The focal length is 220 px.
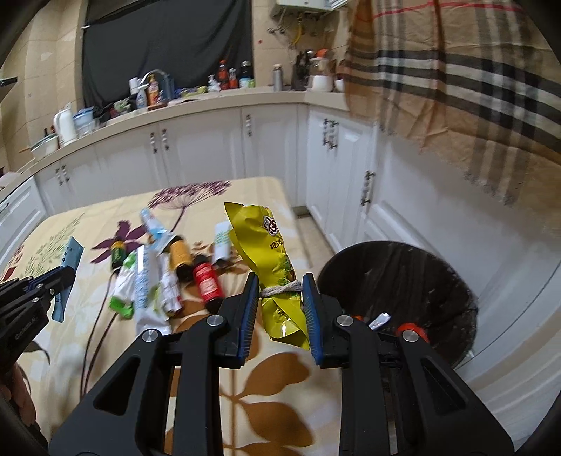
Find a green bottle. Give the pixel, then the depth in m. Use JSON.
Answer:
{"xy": [118, 251], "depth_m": 0.227}

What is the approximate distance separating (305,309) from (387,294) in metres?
0.344

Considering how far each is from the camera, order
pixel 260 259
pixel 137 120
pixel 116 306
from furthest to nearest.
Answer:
1. pixel 137 120
2. pixel 116 306
3. pixel 260 259

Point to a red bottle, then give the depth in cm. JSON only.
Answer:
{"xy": [207, 281], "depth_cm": 19.2}

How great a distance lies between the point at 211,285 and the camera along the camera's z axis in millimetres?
187

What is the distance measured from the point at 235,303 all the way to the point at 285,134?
1117 mm

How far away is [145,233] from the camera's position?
294 mm

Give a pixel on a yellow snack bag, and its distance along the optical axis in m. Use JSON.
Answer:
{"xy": [270, 253], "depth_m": 0.123}

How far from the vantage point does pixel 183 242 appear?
0.243 metres

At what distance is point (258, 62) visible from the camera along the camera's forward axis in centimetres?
124.0

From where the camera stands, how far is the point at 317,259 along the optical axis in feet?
3.508

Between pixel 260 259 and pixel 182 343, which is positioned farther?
pixel 260 259

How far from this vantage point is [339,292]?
0.376m

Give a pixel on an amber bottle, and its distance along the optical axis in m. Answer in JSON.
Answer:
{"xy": [181, 258], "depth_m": 0.214}

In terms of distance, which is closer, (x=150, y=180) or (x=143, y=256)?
(x=143, y=256)

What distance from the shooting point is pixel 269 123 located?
1.026 meters

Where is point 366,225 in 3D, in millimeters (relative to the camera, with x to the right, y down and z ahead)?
(287, -2, 693)

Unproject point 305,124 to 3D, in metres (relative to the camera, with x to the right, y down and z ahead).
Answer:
(0.126, -0.544, 1.063)

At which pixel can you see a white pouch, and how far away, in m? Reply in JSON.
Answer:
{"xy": [146, 291], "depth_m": 0.175}

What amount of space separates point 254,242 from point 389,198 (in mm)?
543

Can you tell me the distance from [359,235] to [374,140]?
0.345 m

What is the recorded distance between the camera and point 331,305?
0.297 feet

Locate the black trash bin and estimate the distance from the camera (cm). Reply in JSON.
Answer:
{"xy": [403, 274], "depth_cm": 36.2}
